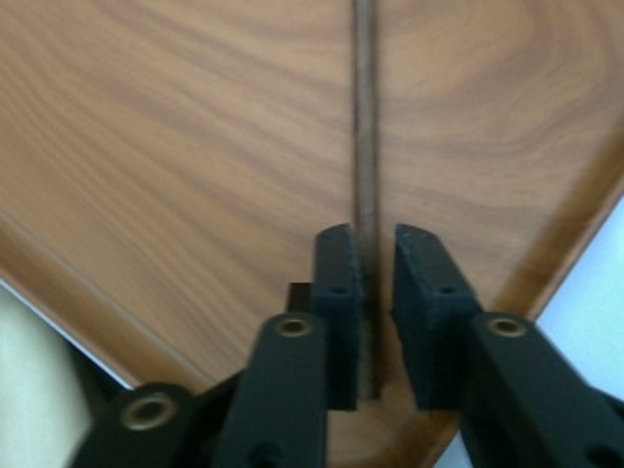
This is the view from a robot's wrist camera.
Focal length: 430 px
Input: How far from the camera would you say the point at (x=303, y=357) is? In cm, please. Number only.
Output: 6.3
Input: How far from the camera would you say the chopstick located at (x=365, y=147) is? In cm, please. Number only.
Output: 11.9
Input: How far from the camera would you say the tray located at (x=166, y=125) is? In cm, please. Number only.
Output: 13.1
